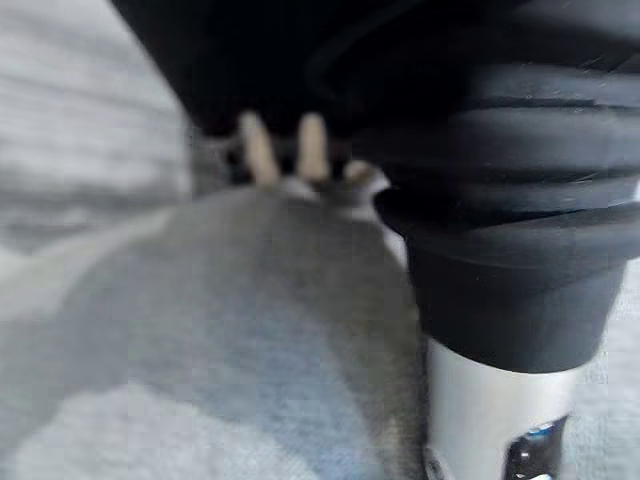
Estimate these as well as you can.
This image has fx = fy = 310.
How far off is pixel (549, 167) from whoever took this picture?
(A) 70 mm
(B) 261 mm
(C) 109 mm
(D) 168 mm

A

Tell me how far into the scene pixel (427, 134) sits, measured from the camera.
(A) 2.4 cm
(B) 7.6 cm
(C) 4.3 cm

B

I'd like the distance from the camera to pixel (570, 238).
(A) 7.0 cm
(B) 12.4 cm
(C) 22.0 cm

A

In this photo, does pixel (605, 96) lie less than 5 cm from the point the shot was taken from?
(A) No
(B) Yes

A

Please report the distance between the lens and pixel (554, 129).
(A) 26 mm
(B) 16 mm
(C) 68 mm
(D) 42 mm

C

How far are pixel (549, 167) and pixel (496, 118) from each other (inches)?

0.6 in.

